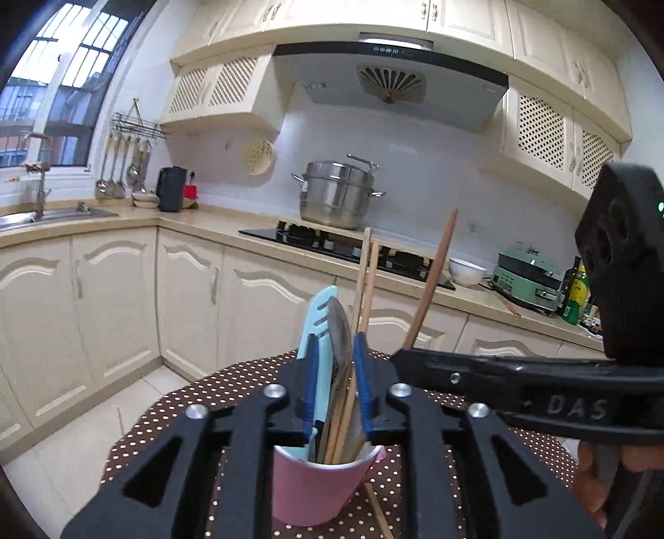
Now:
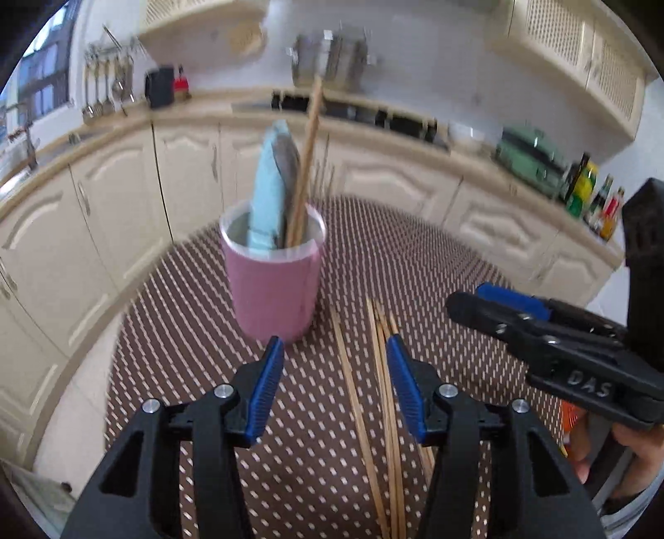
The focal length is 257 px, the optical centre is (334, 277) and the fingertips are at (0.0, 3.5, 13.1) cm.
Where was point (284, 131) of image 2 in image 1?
[332, 294]
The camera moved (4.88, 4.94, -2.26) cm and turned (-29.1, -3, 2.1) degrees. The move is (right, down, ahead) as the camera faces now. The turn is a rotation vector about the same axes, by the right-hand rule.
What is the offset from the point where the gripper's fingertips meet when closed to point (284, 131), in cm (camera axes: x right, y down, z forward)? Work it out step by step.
Same point in image 1: (332, 294)
Lens distortion: too large to triangulate
Depth ≈ 19.2 cm
Right of the camera ≈ -4.3 cm
Down from the camera ≈ -12.6 cm
Offset = (right, down, depth) − fingertips = (-4.3, -12.6, 19.2) − (0.0, 3.5, 13.1) = (-4.3, -16.1, 6.1) cm
Between the fingers? no
